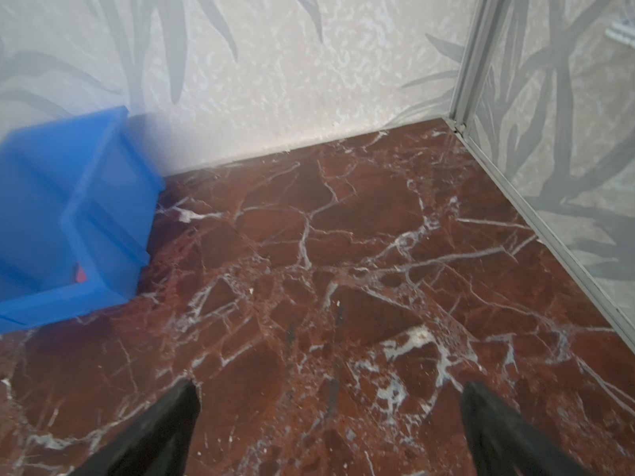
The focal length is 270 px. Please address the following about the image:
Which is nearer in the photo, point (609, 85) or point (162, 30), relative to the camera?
point (609, 85)

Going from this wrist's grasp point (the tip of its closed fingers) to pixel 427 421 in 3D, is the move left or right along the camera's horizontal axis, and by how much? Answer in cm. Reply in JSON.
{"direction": "right", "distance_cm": 9.0}

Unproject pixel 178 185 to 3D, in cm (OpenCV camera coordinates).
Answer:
(-22.3, -8.0, 44.2)

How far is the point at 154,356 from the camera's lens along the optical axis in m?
0.286

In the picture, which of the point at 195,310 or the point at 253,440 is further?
the point at 195,310

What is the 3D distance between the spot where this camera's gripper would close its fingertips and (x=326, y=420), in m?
0.168

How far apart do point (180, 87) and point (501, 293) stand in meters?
0.495

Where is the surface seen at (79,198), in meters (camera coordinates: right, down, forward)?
(-0.233, -0.036, 0.272)

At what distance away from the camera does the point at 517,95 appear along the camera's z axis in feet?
1.220

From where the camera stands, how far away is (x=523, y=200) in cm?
39.6

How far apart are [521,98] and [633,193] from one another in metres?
0.179

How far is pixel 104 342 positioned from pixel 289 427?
0.226m

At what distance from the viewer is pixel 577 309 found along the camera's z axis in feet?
0.826

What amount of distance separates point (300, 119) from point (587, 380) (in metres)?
0.473

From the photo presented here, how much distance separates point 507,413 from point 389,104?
48.4 centimetres

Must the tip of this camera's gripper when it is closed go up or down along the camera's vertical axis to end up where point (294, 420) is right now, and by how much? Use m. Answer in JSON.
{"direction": "down", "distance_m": 0.099}

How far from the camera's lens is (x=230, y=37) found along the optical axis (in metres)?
0.373

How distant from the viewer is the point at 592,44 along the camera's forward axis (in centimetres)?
27.0

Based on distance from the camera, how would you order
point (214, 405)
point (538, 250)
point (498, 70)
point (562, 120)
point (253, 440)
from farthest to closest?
point (498, 70), point (562, 120), point (538, 250), point (214, 405), point (253, 440)

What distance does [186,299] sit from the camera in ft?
1.050

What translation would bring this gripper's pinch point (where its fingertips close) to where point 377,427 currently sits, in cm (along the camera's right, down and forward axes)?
(4.8, 9.8, 12.9)

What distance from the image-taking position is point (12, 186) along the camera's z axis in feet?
1.135

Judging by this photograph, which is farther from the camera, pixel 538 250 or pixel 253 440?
pixel 538 250

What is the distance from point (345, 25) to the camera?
380 millimetres

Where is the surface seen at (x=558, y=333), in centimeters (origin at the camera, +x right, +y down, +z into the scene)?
(22.8, 8.4, 24.3)

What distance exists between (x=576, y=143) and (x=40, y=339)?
65.6cm

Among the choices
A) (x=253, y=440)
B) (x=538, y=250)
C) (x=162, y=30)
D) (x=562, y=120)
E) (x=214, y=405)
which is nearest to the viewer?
(x=253, y=440)
